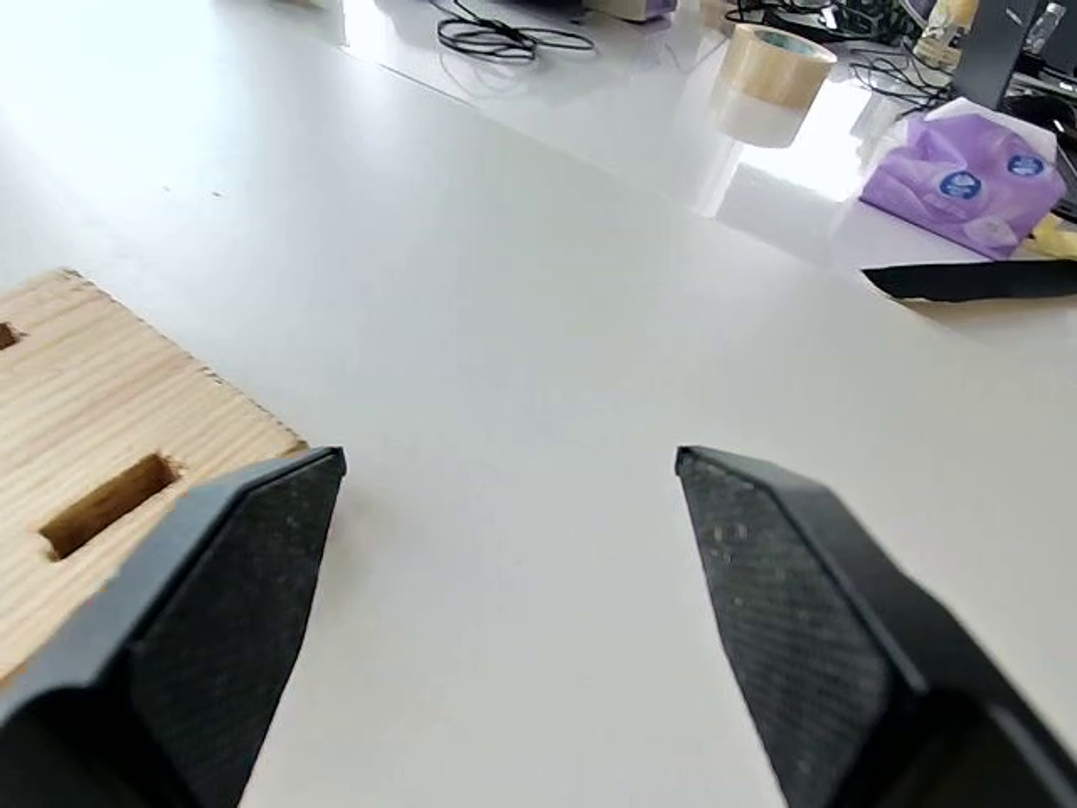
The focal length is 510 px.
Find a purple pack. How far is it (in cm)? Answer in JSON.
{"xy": [961, 169], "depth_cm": 36.8}
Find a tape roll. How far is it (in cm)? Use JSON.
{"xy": [774, 63], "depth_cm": 52.5}
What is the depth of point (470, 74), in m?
0.447
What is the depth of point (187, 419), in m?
0.152
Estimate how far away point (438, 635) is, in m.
0.149
